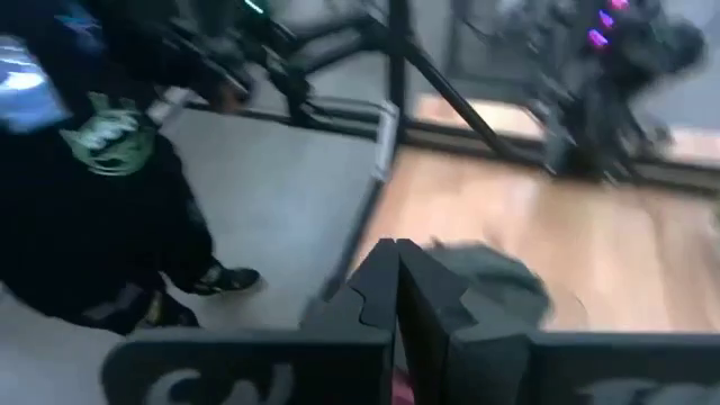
distance camera the spot at pixel (260, 259)
Options: 1.64 meters | 2.71 meters | 1.00 meters | 4.46 meters
Answer:
1.64 meters
Checking: how far is the spot at pixel (604, 81) from the spot at pixel (540, 196)?
Options: 0.53 meters | 1.13 meters | 0.25 meters
Answer:
0.25 meters
Need to know the nearer one: the spot at pixel (587, 294) or the spot at pixel (195, 122).
Options: the spot at pixel (587, 294) | the spot at pixel (195, 122)
Answer:
the spot at pixel (587, 294)
Between the spot at pixel (604, 81) and the spot at pixel (540, 196), which is at greater depth?
Options: the spot at pixel (540, 196) | the spot at pixel (604, 81)
Answer:
the spot at pixel (540, 196)
Under 2.2 meters from the camera, the spot at pixel (244, 241)?
Options: Yes | No
Answer:
Yes
